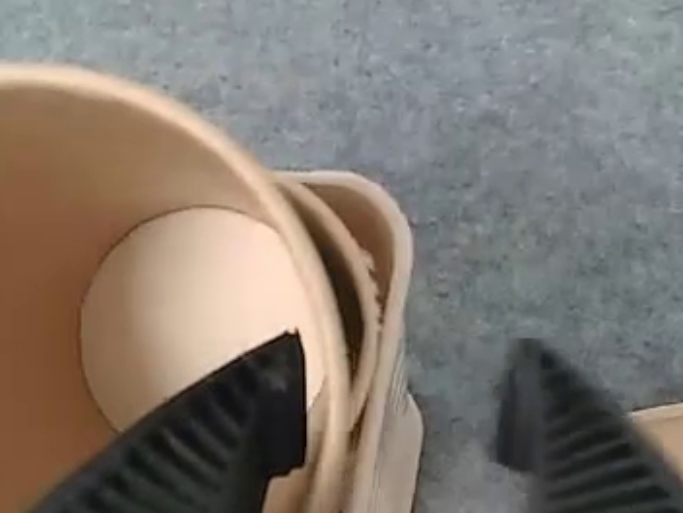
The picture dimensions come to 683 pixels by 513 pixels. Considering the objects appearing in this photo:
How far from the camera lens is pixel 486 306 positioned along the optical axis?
12.75 inches

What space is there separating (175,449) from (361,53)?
0.286m

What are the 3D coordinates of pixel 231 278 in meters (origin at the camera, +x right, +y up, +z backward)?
(-0.024, -0.005, -0.191)

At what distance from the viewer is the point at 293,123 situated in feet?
1.184

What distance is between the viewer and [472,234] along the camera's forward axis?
1.096 feet

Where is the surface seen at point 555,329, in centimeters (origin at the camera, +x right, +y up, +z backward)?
(7.7, -2.6, -31.9)

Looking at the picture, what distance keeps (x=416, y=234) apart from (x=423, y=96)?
2.40 inches

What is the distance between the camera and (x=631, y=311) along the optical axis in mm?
318

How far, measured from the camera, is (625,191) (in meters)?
0.334

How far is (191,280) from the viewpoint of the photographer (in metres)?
0.190

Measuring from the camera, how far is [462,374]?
31.6cm

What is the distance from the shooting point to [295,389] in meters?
0.122

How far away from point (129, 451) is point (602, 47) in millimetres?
305

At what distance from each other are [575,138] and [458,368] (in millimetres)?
103

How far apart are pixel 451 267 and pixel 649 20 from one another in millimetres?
135

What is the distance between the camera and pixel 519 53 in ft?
1.179

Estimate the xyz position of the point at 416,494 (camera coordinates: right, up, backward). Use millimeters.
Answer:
(25, -80, -304)

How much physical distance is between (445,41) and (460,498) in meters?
0.183
